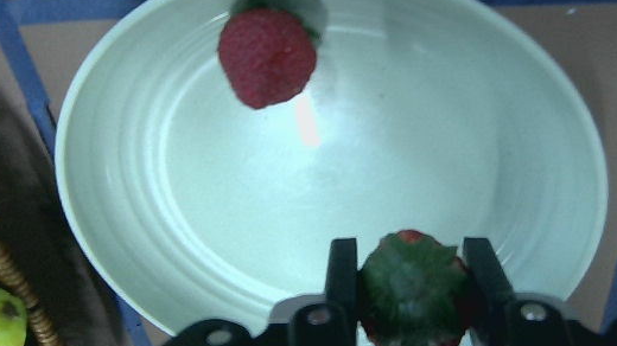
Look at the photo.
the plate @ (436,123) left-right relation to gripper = Right
